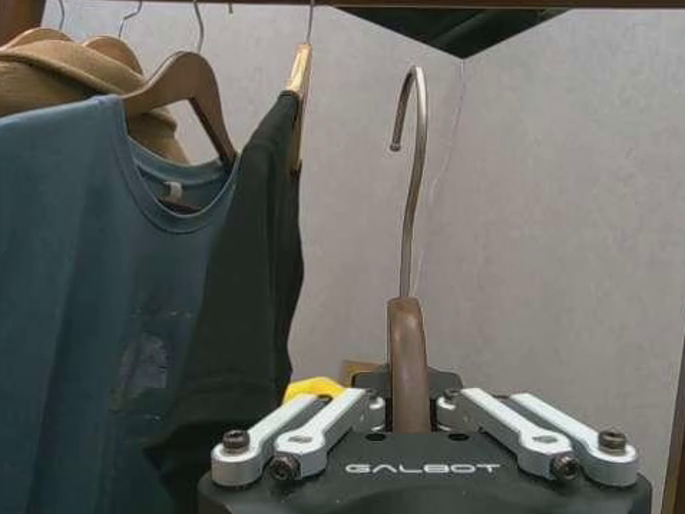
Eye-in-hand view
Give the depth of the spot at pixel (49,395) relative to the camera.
about 0.46 m
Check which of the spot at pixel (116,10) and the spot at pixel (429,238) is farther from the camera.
the spot at pixel (429,238)
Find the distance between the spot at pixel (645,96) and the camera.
about 1.36 m
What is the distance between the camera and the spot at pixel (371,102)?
about 2.31 m
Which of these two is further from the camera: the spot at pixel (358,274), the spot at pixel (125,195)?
the spot at pixel (358,274)
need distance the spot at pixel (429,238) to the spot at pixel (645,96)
about 1.06 m
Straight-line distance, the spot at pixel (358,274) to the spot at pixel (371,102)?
about 0.71 m
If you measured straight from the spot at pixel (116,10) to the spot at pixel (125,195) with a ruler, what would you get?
about 1.65 m
